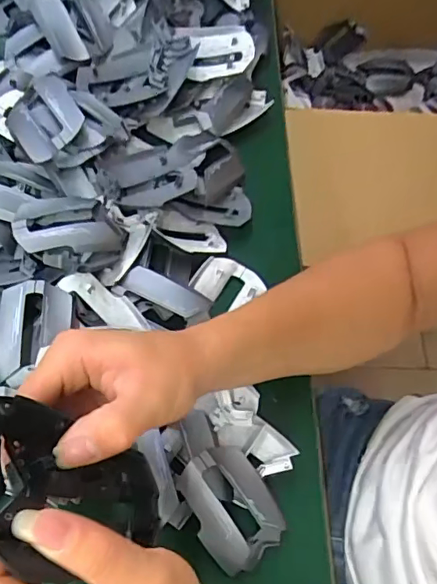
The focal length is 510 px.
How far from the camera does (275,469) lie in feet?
1.16

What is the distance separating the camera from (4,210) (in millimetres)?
400

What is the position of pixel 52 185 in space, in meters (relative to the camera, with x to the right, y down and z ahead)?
(-0.142, -0.085, 0.435)

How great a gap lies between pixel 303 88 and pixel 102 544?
808 millimetres

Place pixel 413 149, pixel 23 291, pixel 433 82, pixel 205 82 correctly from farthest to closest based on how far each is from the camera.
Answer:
pixel 433 82, pixel 413 149, pixel 205 82, pixel 23 291

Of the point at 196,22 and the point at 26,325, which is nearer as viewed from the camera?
the point at 26,325

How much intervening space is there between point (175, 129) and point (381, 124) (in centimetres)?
24.1

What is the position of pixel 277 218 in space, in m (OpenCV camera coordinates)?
(0.048, -0.064, 0.569)

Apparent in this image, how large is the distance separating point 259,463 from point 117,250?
7.58 inches

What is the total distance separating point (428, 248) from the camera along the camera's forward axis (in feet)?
1.35

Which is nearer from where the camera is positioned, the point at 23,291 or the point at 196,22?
the point at 23,291

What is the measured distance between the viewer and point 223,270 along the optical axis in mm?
447

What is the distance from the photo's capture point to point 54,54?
50.0 cm

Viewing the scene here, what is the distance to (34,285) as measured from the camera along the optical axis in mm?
369

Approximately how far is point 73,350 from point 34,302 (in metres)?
0.16

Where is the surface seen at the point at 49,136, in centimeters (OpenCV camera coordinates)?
(-13.8, -11.8, 42.2)

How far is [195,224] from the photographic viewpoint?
46.2cm

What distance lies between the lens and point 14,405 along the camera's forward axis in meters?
0.20

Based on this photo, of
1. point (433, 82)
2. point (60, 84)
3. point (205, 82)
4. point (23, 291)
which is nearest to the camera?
point (23, 291)

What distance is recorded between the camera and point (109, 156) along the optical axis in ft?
1.47

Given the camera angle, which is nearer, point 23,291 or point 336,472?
point 23,291

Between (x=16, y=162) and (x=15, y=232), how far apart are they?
0.09 meters
